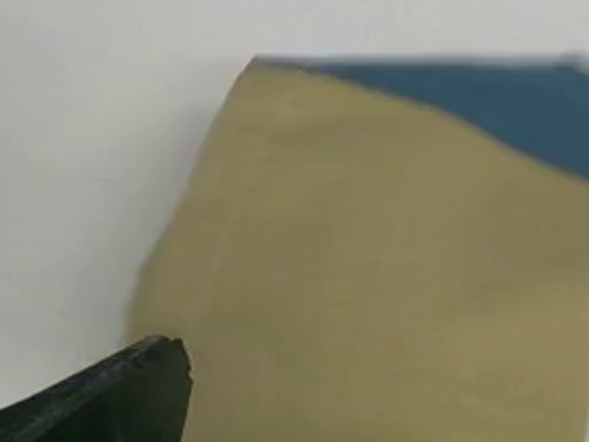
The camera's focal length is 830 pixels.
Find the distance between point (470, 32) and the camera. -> 42.1 centimetres or so.
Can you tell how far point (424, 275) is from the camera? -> Depth: 33.5 centimetres.
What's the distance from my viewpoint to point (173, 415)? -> Estimated at 15.1 centimetres.
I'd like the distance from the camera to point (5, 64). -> About 40.3 centimetres.
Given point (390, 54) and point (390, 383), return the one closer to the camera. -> I'd say point (390, 383).
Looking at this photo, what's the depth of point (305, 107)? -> Estimated at 37.0 centimetres.
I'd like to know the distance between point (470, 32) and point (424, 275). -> Roughly 15.1 centimetres in a straight line.
